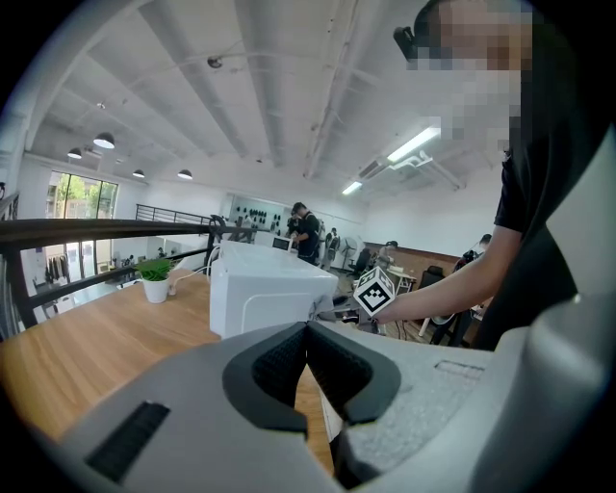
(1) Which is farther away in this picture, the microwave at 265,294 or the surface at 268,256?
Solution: surface at 268,256
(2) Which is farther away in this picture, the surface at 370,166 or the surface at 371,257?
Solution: surface at 371,257
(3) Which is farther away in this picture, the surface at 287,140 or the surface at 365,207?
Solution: surface at 365,207
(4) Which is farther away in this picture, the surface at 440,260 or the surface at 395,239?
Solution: surface at 395,239
